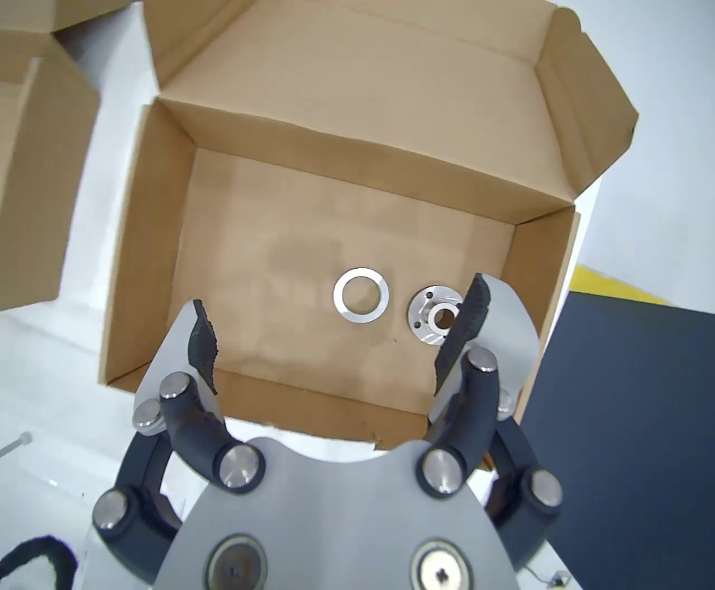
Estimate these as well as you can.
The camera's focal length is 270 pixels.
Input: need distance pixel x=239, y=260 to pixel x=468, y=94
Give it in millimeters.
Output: About 250 mm.
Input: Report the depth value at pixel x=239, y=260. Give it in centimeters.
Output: About 25.2 cm.
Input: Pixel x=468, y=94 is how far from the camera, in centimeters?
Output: About 21.6 cm.
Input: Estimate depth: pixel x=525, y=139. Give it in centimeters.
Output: About 20.3 cm.
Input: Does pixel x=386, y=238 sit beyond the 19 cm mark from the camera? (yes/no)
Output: Yes.
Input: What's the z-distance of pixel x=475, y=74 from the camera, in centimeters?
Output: About 23.4 cm.
